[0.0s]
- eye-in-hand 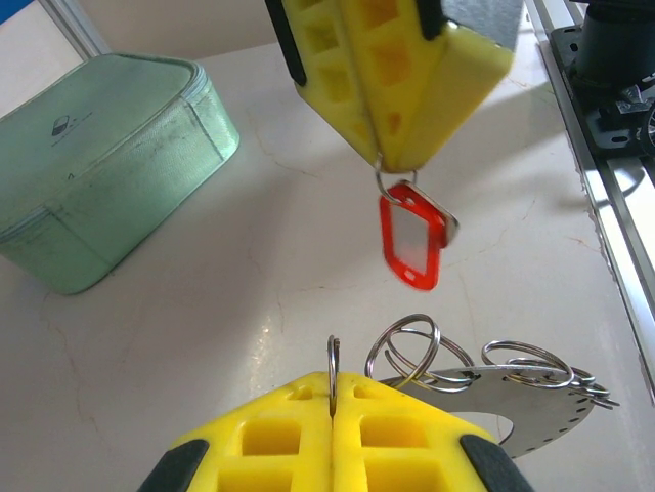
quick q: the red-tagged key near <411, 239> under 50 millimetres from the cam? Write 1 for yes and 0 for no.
0
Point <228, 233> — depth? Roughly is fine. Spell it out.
Three hundred sixty-nine millimetres.
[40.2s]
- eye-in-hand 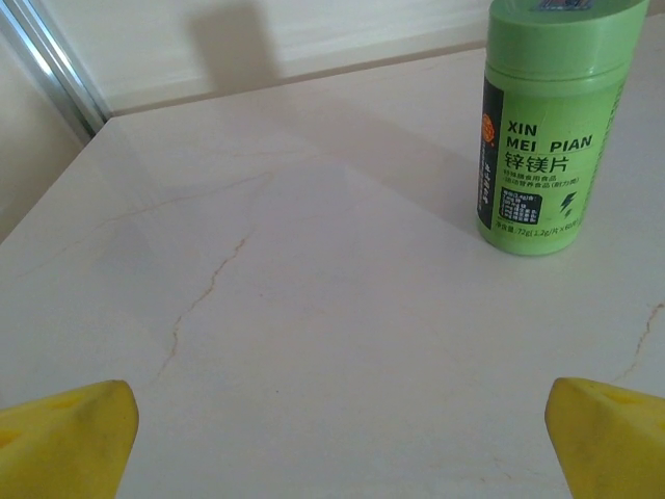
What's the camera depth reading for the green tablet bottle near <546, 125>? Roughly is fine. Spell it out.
One hundred forty-nine millimetres.
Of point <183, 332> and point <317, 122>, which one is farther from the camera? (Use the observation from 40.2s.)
Point <317, 122>.
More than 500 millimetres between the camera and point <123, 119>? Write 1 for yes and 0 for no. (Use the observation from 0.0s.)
0
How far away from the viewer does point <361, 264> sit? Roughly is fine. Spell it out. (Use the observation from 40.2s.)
Two hundred seventeen millimetres.
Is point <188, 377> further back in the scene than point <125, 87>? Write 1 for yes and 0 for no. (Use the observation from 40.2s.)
0
